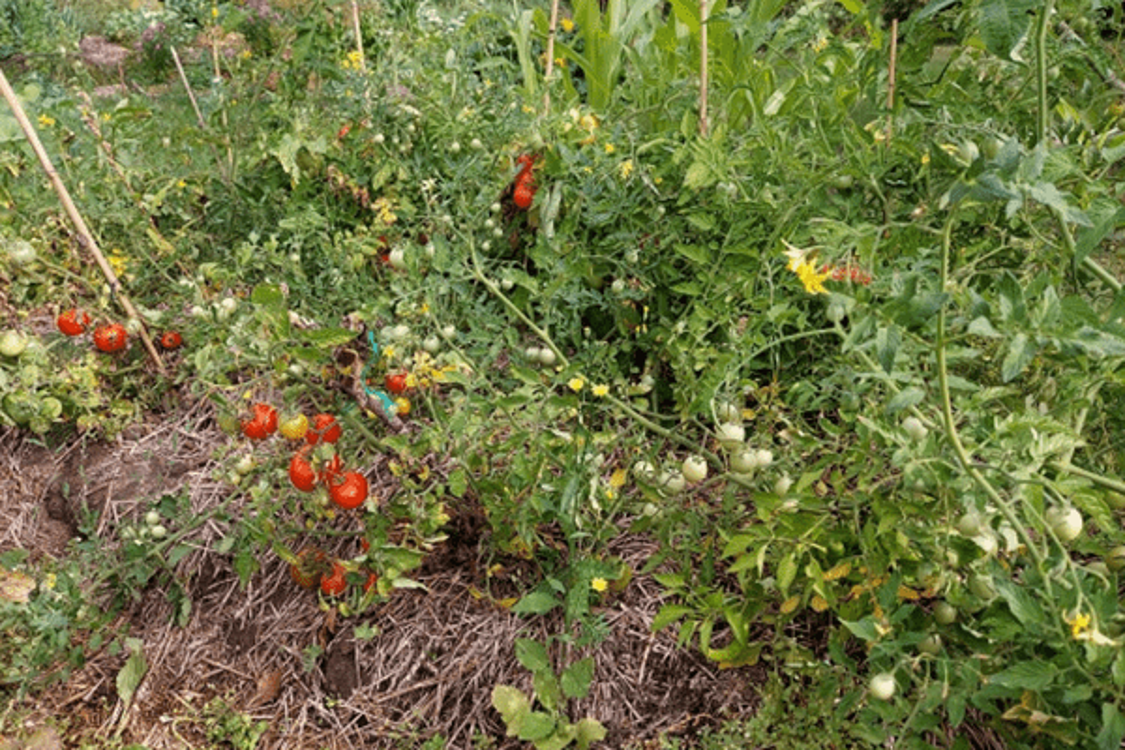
Question: So how far is the dried stalk at <188, 89> from the bamboo stake at <891, 79> (m)? Round it.
Answer: Roughly 2.6 metres

Question: Determine whether the bamboo stake at <891, 79> is narrower than 0.03 metres. Write 1 for yes and 0 for no.
Answer: 1

Question: I want to know how far the bamboo stake at <891, 79> is from the camera. (in m) Round it.
Answer: Roughly 3.7 metres

Question: If I'm looking through this camera, how far away is the dried stalk at <188, 89> (m)? Round it.
Answer: Roughly 5.0 metres

